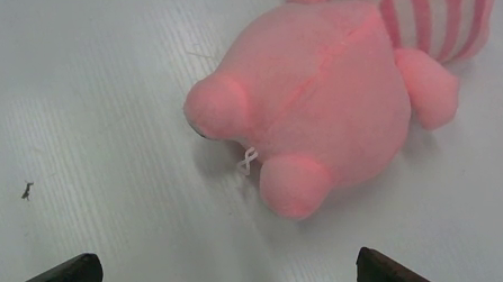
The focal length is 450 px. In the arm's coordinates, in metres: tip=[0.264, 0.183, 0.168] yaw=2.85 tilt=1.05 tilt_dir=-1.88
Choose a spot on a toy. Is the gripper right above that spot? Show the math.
Toy: pixel (316, 88)
Going straight down, the gripper lands at: (229, 273)
Gap right in the image ≈ 0.046 m
Gap up in the image ≈ 0.091 m
Image right, in the arm's axes = (cos(yaw), sin(yaw)) = (cos(2.85), sin(2.85)) = (-0.958, 0.287)
Image up, in the arm's axes = (-sin(yaw), cos(yaw)) = (-0.287, -0.958)
Move = gap right × image right + gap up × image up = 0.046 × (-0.958, 0.287) + 0.091 × (-0.287, -0.958) = (-0.070, -0.074) m
Goal = tip + move = (0.264, 0.183) + (-0.070, -0.074) = (0.194, 0.109) m
Distance to move = √((-0.070)² + (-0.074)²) = 0.102 m
Lined up (within 0.02 m)? 0.102 ≥ 0.02, so no
